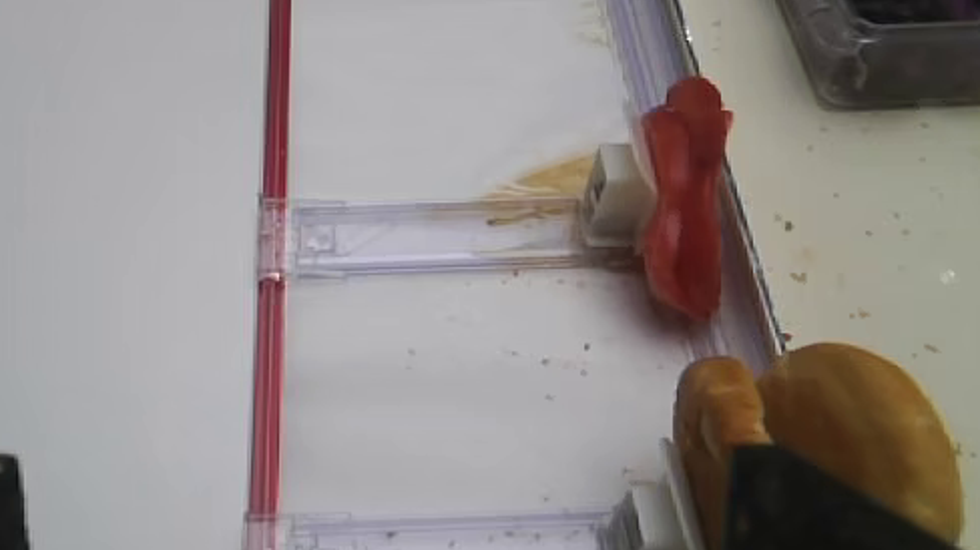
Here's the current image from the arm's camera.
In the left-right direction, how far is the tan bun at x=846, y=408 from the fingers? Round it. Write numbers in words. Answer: Thirteen centimetres to the right.
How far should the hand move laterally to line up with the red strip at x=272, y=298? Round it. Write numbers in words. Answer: Four centimetres to the left.
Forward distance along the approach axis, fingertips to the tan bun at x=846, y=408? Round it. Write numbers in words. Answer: Fourteen centimetres.
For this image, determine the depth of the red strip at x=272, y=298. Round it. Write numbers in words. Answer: Thirty-nine centimetres.
